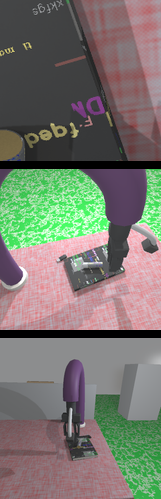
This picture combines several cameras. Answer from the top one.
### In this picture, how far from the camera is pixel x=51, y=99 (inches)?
6.3 inches

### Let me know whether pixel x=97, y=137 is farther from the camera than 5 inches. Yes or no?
yes

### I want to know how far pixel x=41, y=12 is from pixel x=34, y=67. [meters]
0.024 meters

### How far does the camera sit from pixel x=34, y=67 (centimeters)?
15.1 centimeters

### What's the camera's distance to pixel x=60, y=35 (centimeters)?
14.4 centimeters

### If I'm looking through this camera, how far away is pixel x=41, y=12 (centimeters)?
13.8 centimeters

